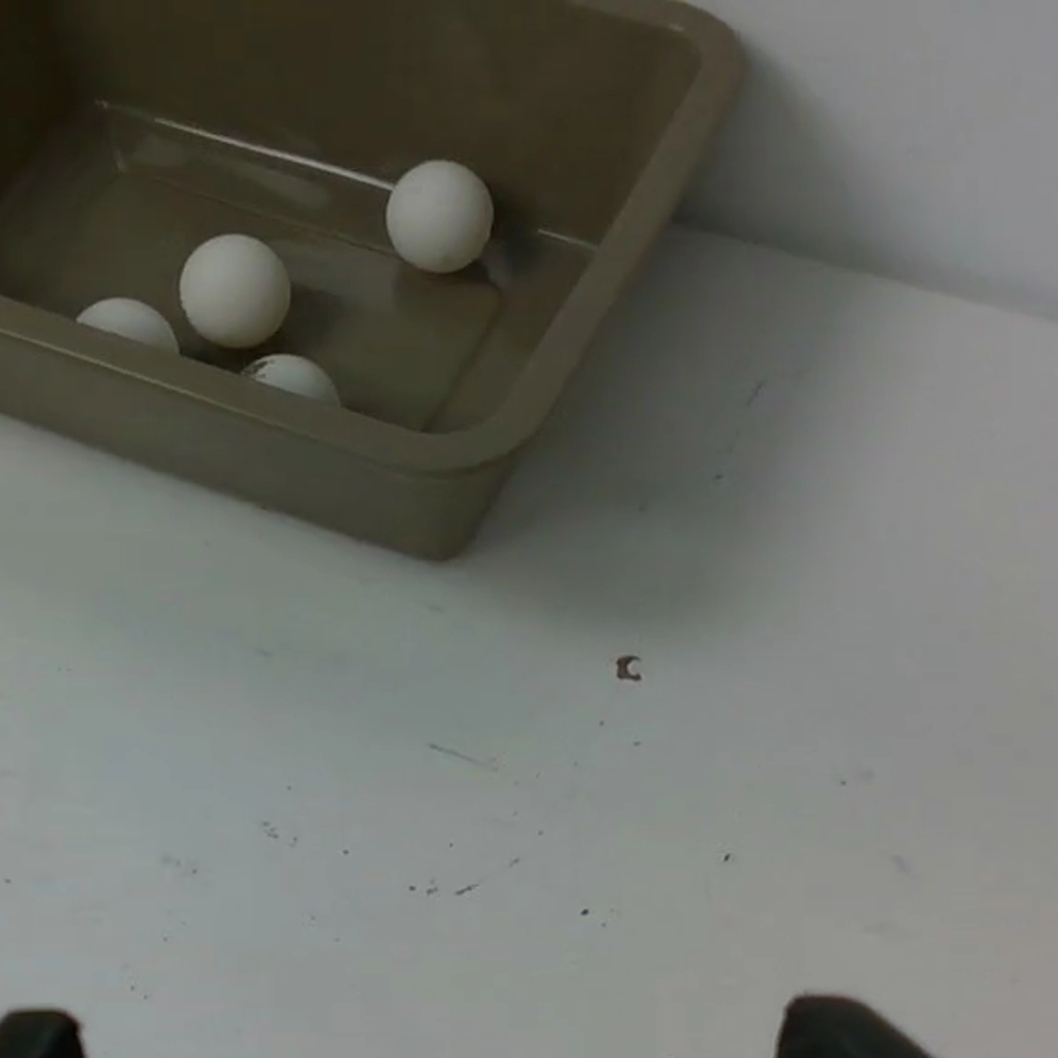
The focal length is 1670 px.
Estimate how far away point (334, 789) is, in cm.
51.8
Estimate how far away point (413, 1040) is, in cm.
47.1
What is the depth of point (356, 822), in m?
0.512
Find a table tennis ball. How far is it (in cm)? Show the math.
Position in the image: (236, 282)
Edges: (235, 235), (235, 347)
Size in the image = 347 - 235 = 112 px
True size ~ 4.0 cm
Distance from the camera = focal length * true size / size in the image = 1670 * 4.0 / 112 = 59.6 cm
